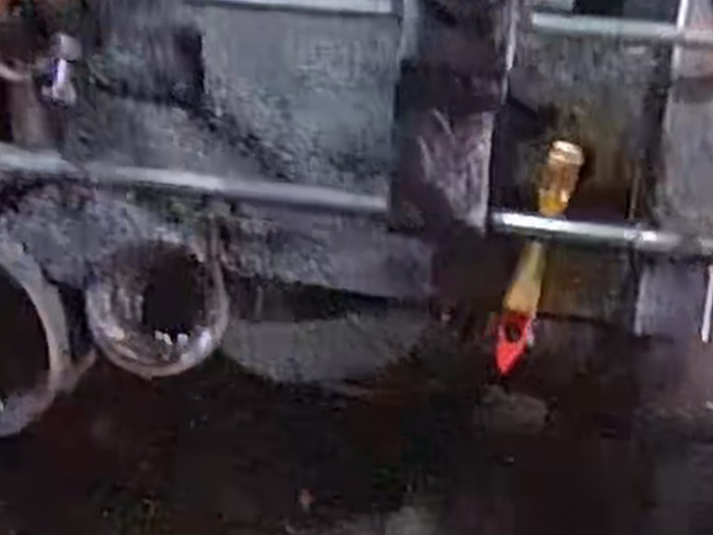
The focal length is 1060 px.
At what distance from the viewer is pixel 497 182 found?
66.7 centimetres

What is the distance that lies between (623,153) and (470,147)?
5.04 inches

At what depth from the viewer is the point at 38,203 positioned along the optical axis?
2.126ft

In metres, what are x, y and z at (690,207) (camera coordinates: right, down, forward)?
(0.186, -0.033, 0.603)

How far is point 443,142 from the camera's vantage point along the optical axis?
58.7 cm

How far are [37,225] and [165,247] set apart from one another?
0.080 metres

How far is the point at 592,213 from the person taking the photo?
0.671m

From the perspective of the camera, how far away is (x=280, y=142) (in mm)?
1098

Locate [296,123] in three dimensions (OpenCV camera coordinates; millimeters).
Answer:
(-62, -147, 1086)

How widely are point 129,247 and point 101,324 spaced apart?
2.19 inches

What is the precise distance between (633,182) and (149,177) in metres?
0.299

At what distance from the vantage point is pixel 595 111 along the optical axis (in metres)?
0.665

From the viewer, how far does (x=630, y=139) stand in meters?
0.663

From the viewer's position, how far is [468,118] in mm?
584

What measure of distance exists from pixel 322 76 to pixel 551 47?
0.435 m

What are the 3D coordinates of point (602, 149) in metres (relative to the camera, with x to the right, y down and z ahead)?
(0.152, -0.073, 0.666)

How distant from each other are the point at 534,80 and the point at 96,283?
0.995ft

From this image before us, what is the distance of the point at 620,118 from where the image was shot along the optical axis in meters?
0.663
